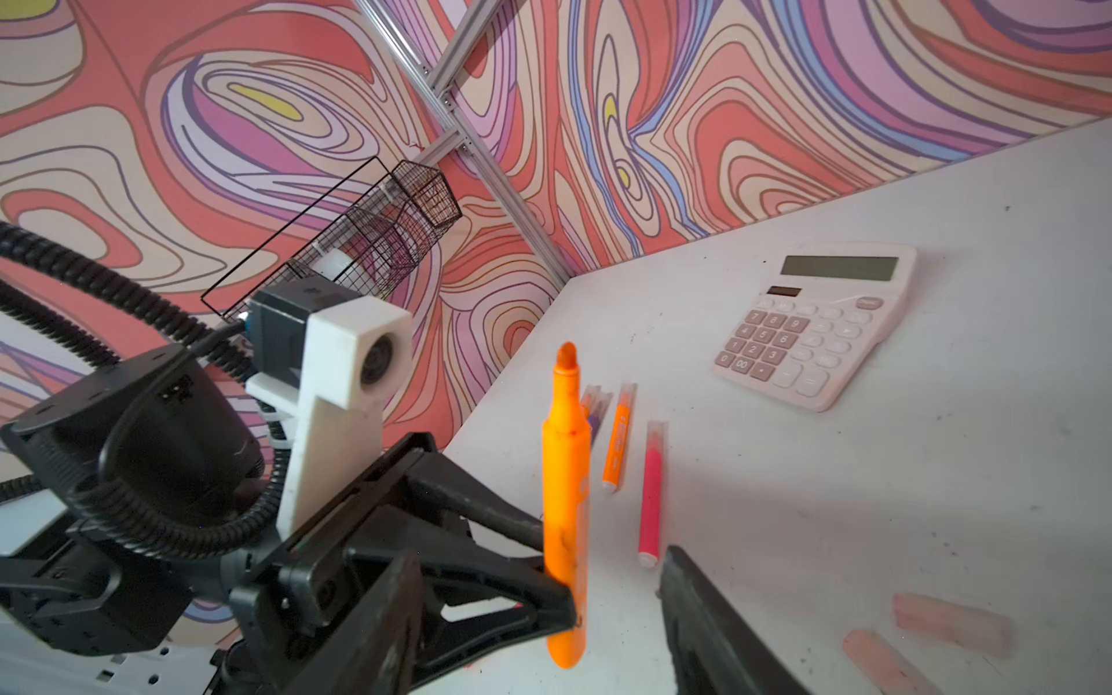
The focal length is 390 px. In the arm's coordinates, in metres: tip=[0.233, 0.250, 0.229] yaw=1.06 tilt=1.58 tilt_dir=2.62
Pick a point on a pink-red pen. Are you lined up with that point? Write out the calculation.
Pink-red pen: pixel (652, 493)
Going straight down, the gripper lands: below the picture
Error right in the picture ~ -0.018 m
Error up in the picture ~ 0.191 m
Picture right, in the arm's axes = (cos(yaw), sin(yaw)) = (cos(1.06), sin(1.06)) = (0.489, 0.872)
Picture up, in the arm's axes = (-sin(yaw), cos(yaw)) = (-0.872, 0.489)
Move = error right * picture right + error up * picture up = -0.018 * (0.489, 0.872) + 0.191 * (-0.872, 0.489) = (-0.175, 0.078) m
New position = tip + move = (0.233, 0.250) + (-0.175, 0.078) = (0.058, 0.328) m
Length of the move = sqrt((-0.175)**2 + 0.078**2) = 0.192 m
Lined up (within 0.02 m)? 0.192 >= 0.02, so no
